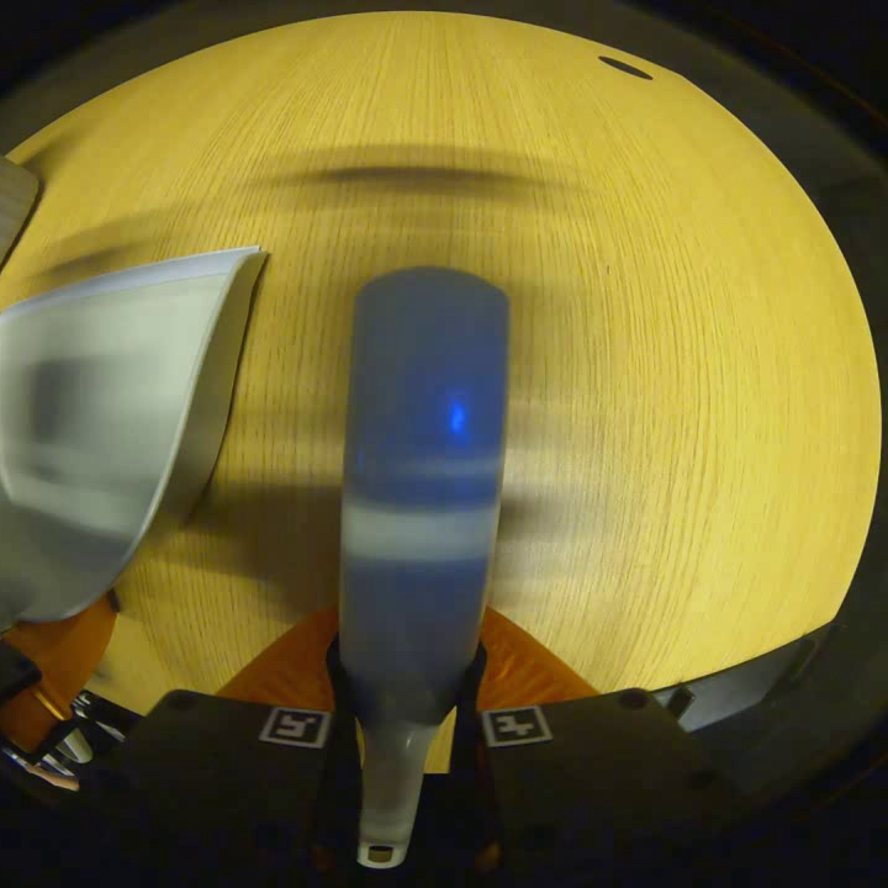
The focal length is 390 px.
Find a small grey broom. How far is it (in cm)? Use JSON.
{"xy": [421, 481], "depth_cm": 7.9}
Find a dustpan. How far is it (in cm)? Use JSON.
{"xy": [80, 432], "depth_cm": 13.8}
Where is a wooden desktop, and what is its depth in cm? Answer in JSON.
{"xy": [669, 371], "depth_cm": 12.2}
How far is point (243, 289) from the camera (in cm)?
11.9
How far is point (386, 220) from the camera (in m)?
0.124
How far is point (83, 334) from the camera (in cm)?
13.5
